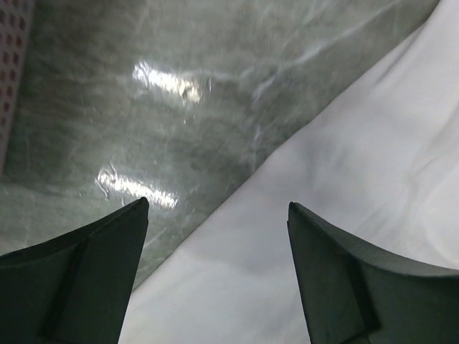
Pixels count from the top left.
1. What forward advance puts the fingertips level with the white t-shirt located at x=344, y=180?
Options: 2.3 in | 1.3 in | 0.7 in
2.3 in
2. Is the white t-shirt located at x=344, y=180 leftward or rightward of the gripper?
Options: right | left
right
